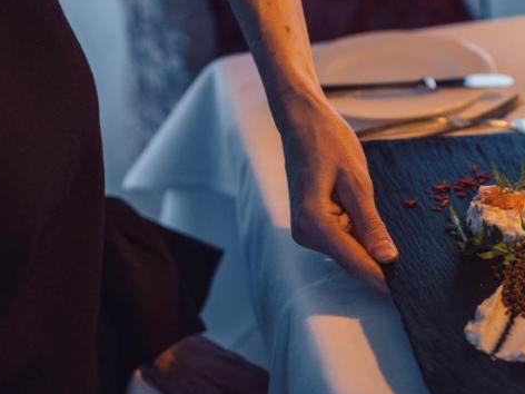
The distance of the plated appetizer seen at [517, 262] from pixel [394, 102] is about 10.5 in.
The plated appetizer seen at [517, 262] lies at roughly 37.6 in from the camera.
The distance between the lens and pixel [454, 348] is 35.8 in.
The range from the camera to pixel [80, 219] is 41.4 in.
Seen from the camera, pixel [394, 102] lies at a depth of 46.3 in.
